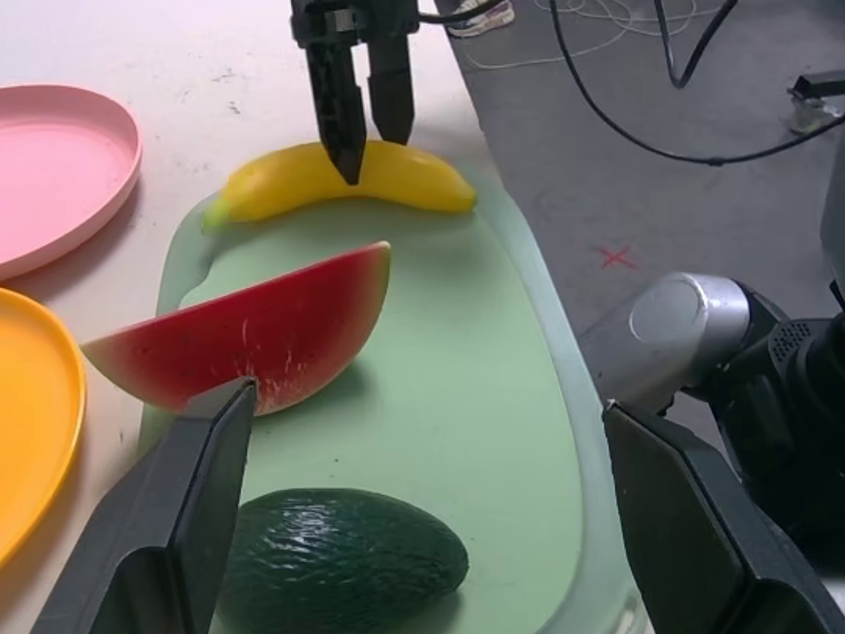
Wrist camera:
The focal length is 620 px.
The distance between the camera and the banana comes out to 36.4 cm.
Judging from the image, the red watermelon wedge is about 10.6 cm long.
